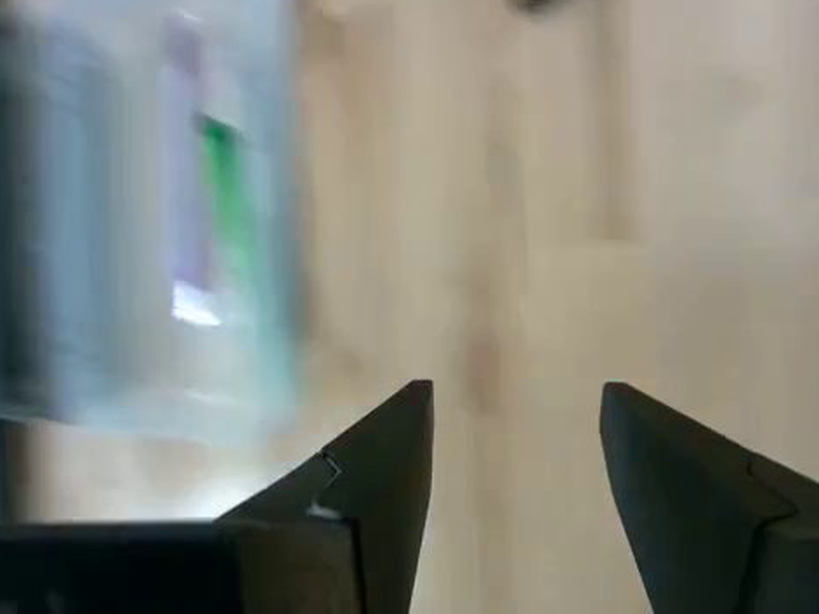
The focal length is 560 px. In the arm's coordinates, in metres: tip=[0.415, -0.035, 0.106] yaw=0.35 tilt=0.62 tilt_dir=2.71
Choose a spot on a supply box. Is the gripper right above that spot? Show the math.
Supply box: pixel (132, 233)
Where the gripper would land: (625, 378)
Offset right in the image ≈ -0.255 m
Offset up in the image ≈ 0.073 m
Image right, in the arm's axes = (cos(yaw), sin(yaw)) = (cos(0.35), sin(0.35)) = (0.939, 0.343)
Image up, in the arm's axes = (-sin(yaw), cos(yaw)) = (-0.343, 0.939)
Move = offset right * image right + offset up * image up = -0.255 * (0.939, 0.343) + 0.073 * (-0.343, 0.939) = (-0.264, -0.019) m
Target = tip + move = (0.415, -0.035) + (-0.264, -0.019) = (0.151, -0.054) m
Length of the move = sqrt((-0.264)^2 + (-0.019)^2) = 0.265 m
Lined up (within 0.02 m)? 0.265 >= 0.02, so no
